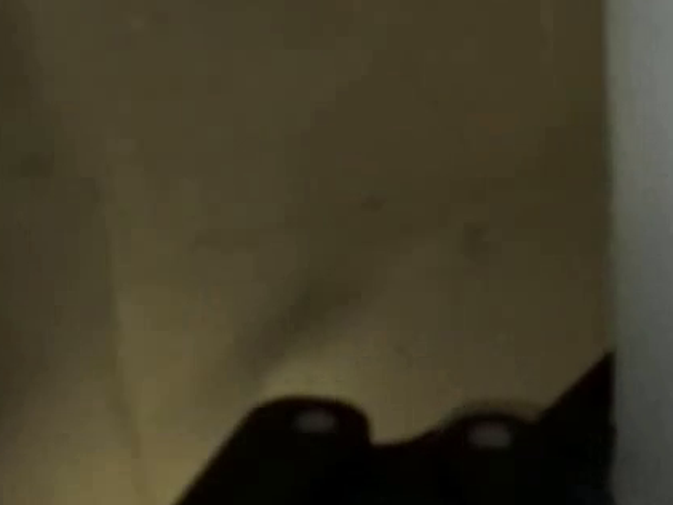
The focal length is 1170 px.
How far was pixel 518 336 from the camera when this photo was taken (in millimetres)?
216

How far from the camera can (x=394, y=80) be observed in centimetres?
20.1

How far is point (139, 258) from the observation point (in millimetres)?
199

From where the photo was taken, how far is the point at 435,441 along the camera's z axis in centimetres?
12.2

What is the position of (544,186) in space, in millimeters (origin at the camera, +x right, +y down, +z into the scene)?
(38, -12, 210)

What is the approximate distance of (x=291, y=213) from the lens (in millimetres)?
203

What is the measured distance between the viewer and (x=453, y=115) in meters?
0.20

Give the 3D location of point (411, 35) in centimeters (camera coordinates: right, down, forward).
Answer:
(1.3, -3.7, 20.0)

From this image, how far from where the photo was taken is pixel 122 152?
0.635 feet

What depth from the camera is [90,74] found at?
18.9cm

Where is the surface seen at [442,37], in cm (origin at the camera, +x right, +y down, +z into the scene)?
(1.8, -3.7, 20.1)

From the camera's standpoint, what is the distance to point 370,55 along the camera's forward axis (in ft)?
0.65
